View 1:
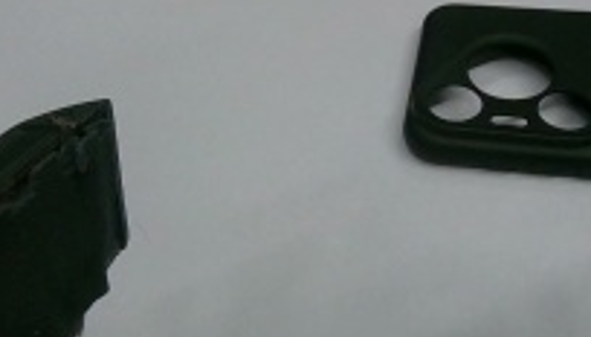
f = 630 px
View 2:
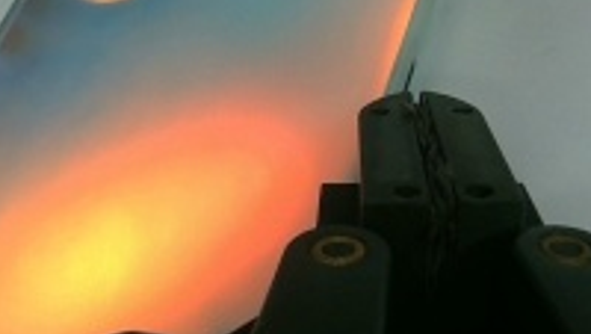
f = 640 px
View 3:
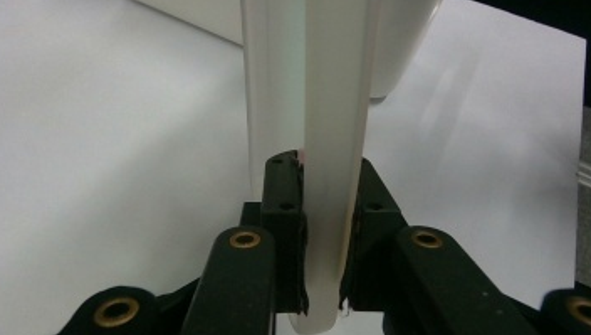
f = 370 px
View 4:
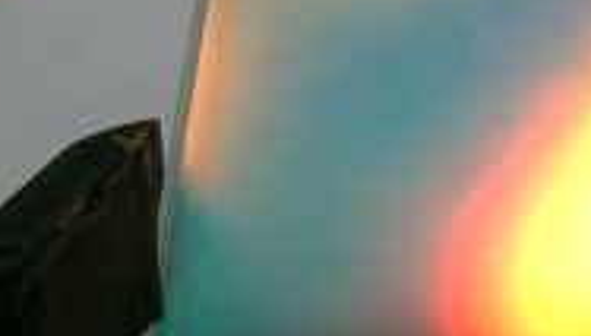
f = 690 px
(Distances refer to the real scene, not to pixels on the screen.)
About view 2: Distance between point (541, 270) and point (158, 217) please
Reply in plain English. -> Best guess: 0.071 meters.
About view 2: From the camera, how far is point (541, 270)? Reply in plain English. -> Its depth is about 0.065 meters.
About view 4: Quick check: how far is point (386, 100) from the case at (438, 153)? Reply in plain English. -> Best guess: 0.012 meters.
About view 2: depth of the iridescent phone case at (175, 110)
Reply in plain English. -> The iridescent phone case at (175, 110) sits about 0.122 meters away.
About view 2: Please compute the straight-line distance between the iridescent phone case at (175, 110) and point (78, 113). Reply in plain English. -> Best guess: 0.019 meters.
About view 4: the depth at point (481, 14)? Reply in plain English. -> It's roughly 0.107 meters from the lens.
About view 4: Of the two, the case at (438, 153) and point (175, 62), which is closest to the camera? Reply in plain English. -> The case at (438, 153) is nearer the lens.
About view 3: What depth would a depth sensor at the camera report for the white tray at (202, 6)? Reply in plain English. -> Approximately 0.287 meters.
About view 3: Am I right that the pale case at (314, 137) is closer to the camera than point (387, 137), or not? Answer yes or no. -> Yes.
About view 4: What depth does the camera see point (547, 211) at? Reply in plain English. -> Approximately 0.093 meters.
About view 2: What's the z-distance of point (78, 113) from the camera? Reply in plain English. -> It's roughly 0.124 meters from the lens.
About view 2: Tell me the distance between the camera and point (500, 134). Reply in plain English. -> Around 0.110 meters.
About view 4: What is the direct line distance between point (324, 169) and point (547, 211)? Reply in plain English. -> 0.032 meters or so.
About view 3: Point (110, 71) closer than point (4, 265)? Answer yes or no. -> No.
